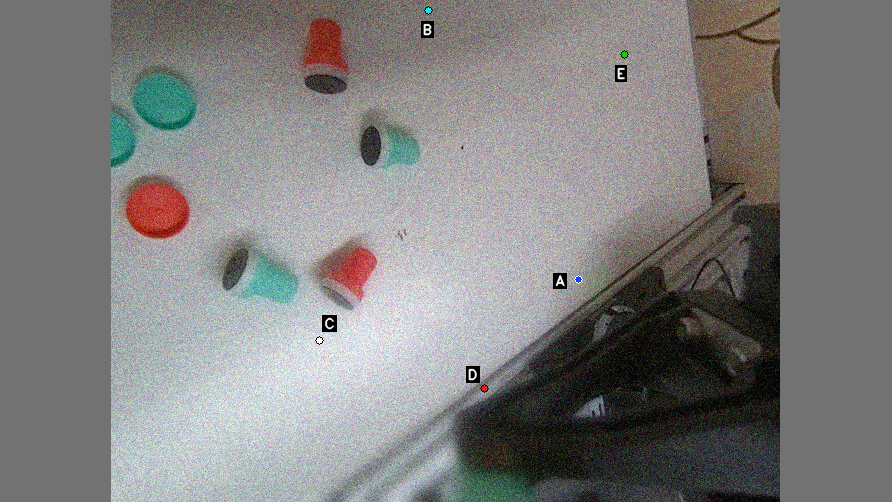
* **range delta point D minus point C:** 7.0 cm.
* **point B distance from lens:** 32.9 cm.
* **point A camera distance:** 43.0 cm.
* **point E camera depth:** 43.4 cm.
